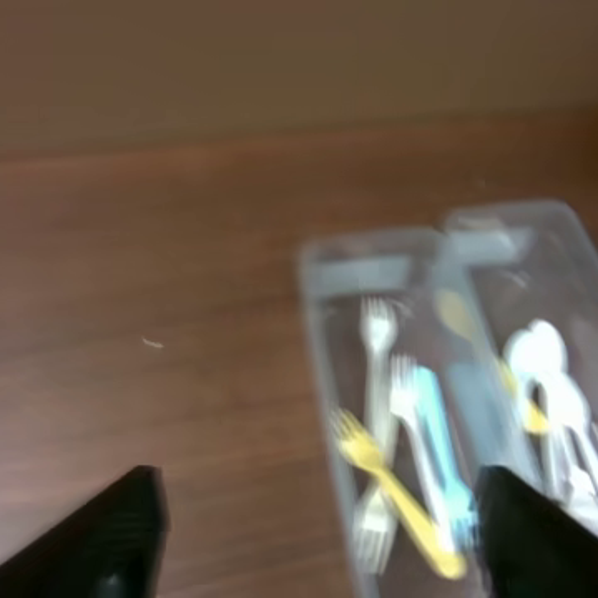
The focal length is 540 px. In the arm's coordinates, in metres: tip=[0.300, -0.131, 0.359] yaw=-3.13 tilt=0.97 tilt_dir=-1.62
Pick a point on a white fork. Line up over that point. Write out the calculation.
White fork: at (376, 520)
Where the gripper would land: (282, 577)
Gap right in the image ≈ 0.075 m
Gap up in the image ≈ 0.042 m
Image right, in the arm's axes = (cos(yaw), sin(yaw)) = (cos(-3.13), sin(-3.13)) = (-1.000, -0.012)
Image up, in the arm's axes = (-sin(yaw), cos(yaw)) = (0.012, -1.000)
Move = gap right · image right + gap up · image up = 0.075 · (-1.000, -0.012) + 0.042 · (0.012, -1.000) = (-0.074, -0.043) m
New position = tip + move = (0.300, -0.131) + (-0.074, -0.043) = (0.226, -0.174) m
Length of the move = √((-0.074)² + (-0.043)²) = 0.086 m
Already lined up (within 0.02 m)? 0.086 ≥ 0.02, so no
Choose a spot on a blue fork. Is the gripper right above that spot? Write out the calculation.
Blue fork: at (431, 401)
Where the gripper would land: (282, 577)
Gap right in the image ≈ 0.131 m
Gap up in the image ≈ 0.146 m
Image right, in the arm's axes = (cos(yaw), sin(yaw)) = (cos(-3.13), sin(-3.13)) = (-1.000, -0.012)
Image up, in the arm's axes = (-sin(yaw), cos(yaw)) = (0.012, -1.000)
Move = gap right · image right + gap up · image up = 0.131 · (-1.000, -0.012) + 0.146 · (0.012, -1.000) = (-0.129, -0.148) m
New position = tip + move = (0.300, -0.131) + (-0.129, -0.148) = (0.171, -0.279) m
Length of the move = √((-0.129)² + (-0.148)²) = 0.196 m
Lined up (within 0.02 m)? 0.196 ≥ 0.02, so no
